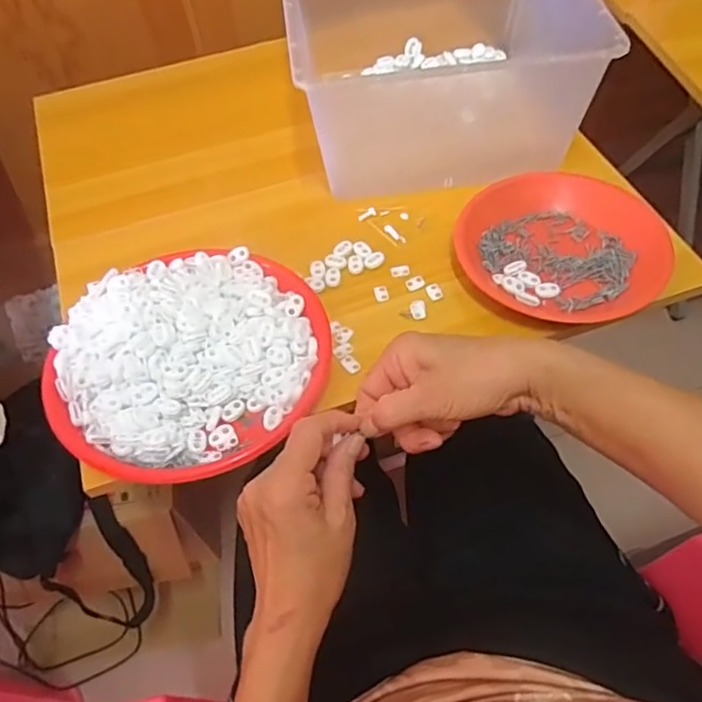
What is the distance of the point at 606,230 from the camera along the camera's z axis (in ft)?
1.966

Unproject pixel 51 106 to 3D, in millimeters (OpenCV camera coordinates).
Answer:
(-370, -298, 783)

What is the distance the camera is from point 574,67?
1.952 feet

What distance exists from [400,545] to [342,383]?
0.696 ft

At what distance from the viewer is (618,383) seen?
358 millimetres

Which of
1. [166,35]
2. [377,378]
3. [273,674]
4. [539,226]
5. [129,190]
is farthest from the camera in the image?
[166,35]

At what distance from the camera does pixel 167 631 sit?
0.864m

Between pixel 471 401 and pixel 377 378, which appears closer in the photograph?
pixel 471 401

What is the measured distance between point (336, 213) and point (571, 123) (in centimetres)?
25.6

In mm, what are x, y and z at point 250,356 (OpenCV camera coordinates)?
(-85, 7, 517)

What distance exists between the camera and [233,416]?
0.505 m

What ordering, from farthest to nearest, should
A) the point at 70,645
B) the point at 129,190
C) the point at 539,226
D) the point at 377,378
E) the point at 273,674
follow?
the point at 70,645
the point at 129,190
the point at 539,226
the point at 377,378
the point at 273,674

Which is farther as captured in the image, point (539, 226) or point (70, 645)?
point (70, 645)

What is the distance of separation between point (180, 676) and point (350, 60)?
0.879m

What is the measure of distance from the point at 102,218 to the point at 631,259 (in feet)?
1.797

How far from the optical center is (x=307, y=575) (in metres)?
0.337

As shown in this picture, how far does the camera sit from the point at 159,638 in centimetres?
86.0

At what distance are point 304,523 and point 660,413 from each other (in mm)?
216

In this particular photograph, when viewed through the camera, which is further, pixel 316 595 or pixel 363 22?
pixel 363 22

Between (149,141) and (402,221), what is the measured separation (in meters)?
0.341

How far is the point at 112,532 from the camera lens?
749mm

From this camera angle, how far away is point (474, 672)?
35.1cm

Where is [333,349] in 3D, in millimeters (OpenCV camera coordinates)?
(-15, 1, 547)
